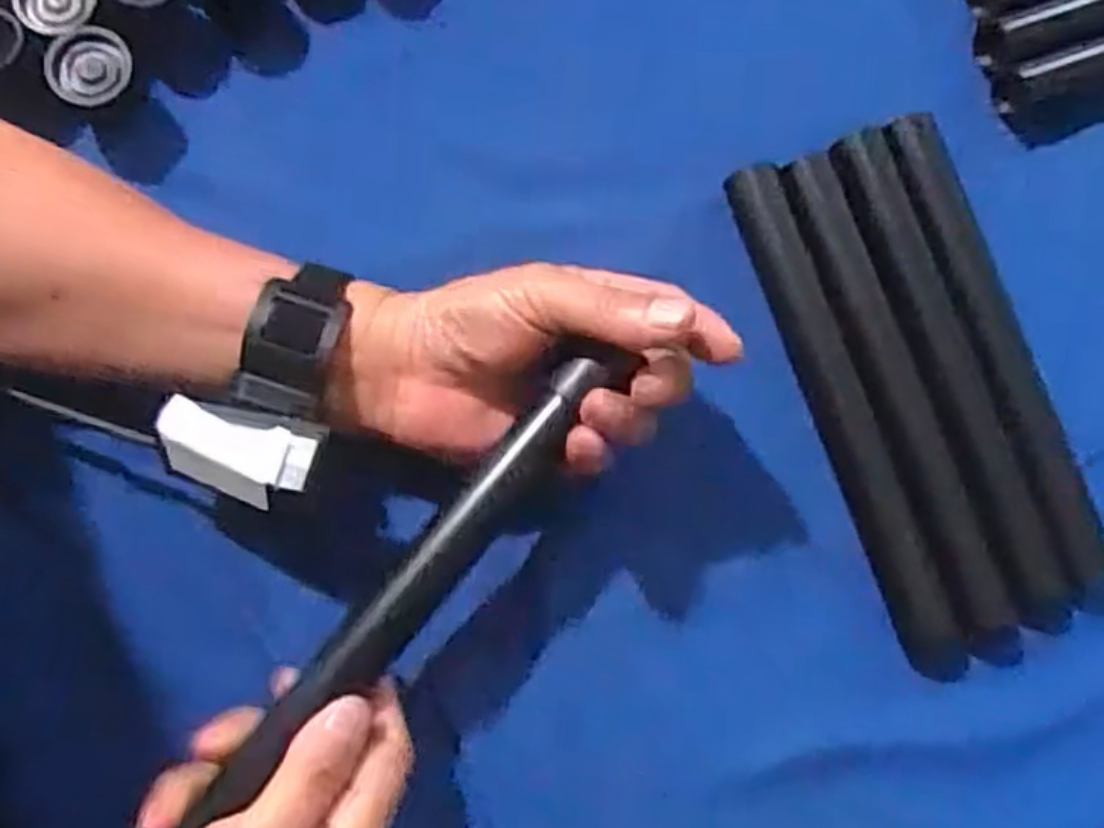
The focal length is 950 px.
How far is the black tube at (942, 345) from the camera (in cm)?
42.2
